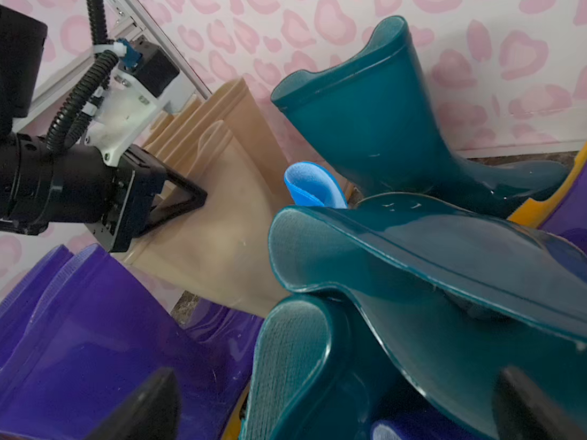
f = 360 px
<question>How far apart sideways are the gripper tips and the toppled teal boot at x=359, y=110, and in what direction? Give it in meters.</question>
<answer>Right: 0.025 m</answer>
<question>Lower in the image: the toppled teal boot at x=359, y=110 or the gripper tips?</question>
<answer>The gripper tips</answer>
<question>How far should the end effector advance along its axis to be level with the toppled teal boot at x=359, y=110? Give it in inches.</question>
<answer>Approximately 11.6 in</answer>
